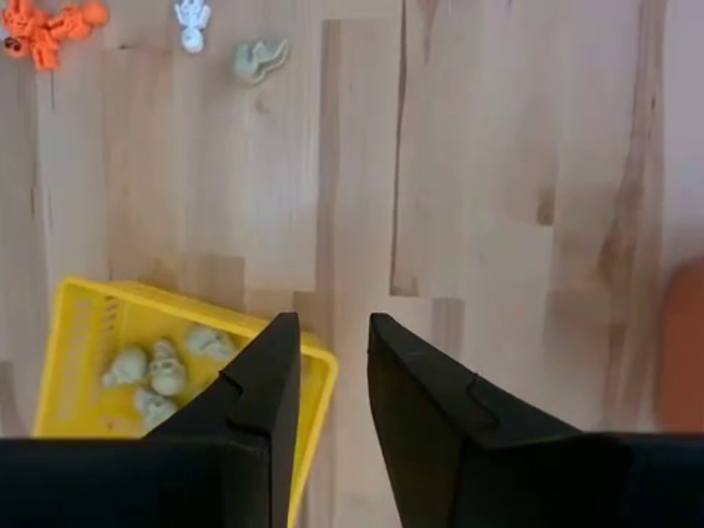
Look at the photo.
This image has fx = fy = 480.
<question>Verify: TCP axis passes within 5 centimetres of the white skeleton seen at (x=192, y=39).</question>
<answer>no</answer>
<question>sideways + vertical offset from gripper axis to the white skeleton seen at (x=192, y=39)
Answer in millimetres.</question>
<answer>68 millimetres to the left, 77 millimetres up</answer>
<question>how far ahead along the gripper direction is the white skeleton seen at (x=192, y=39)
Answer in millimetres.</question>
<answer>around 198 millimetres</answer>
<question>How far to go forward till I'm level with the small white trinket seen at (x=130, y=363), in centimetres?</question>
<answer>around 15.7 centimetres</answer>
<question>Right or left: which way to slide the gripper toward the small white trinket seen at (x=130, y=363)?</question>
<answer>left</answer>
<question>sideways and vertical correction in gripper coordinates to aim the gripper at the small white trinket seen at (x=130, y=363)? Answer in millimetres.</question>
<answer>112 millimetres to the left, 108 millimetres down</answer>
